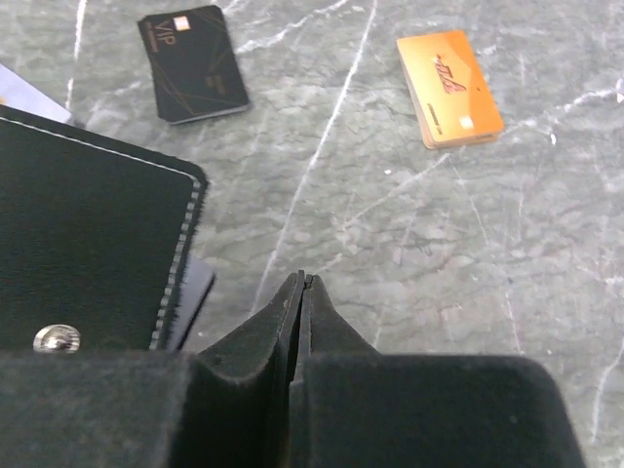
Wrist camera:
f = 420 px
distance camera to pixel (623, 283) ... 28 cm
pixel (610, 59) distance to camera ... 33 cm
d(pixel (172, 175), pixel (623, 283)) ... 30 cm
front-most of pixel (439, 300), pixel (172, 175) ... pixel (172, 175)
